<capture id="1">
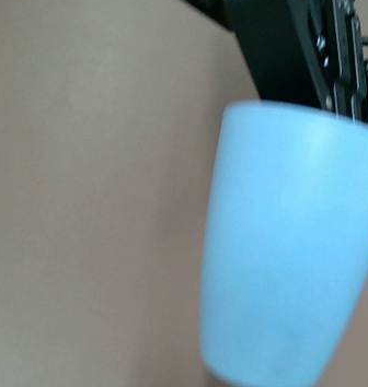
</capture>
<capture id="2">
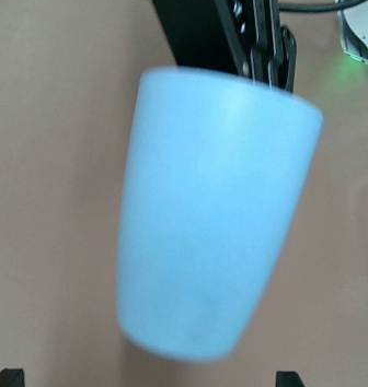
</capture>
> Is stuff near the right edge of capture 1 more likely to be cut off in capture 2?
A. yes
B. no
B.
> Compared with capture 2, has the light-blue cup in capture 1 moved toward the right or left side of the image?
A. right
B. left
A.
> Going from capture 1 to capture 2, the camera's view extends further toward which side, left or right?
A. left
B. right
B.
